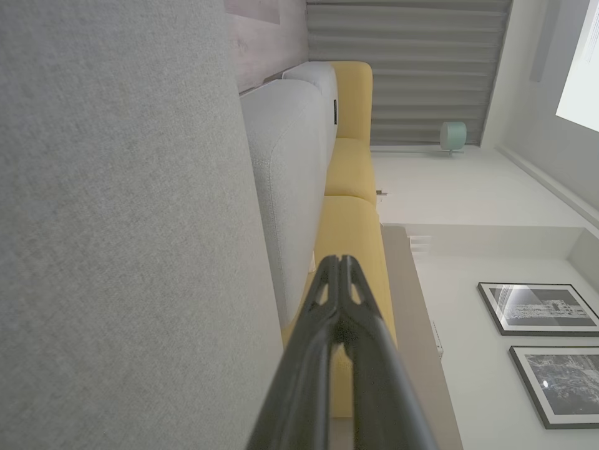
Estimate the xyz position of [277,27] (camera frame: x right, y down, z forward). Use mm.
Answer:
(-135, -1278, 2031)

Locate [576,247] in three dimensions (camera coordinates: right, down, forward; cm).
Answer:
(198.2, 15.3, 191.5)

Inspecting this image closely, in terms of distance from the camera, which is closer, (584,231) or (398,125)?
(584,231)

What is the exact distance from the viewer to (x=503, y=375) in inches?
51.35

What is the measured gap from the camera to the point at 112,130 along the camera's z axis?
0.17 m

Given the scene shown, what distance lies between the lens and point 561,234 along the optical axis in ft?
6.28

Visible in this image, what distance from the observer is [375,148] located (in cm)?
366.7

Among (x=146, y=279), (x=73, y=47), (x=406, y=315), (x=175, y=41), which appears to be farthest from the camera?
(x=406, y=315)

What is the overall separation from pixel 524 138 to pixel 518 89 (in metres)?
0.61

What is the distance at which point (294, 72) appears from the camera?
1.77 m

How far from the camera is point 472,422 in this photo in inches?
44.95

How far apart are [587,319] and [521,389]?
706 millimetres

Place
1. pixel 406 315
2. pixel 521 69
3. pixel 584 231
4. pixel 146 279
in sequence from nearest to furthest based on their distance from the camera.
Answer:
pixel 146 279
pixel 406 315
pixel 584 231
pixel 521 69

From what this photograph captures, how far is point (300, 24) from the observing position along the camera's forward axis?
9.419 ft

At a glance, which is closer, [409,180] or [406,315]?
[406,315]

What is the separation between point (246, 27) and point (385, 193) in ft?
5.20

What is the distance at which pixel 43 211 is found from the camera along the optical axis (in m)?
0.14

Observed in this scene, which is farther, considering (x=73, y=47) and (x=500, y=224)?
(x=500, y=224)

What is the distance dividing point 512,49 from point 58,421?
13.810ft

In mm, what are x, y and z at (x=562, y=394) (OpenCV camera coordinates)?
(1177, 761, 1165)

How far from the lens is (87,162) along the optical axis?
15.6 centimetres

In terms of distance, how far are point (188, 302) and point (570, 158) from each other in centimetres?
324.5

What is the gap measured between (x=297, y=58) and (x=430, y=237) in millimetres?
1903
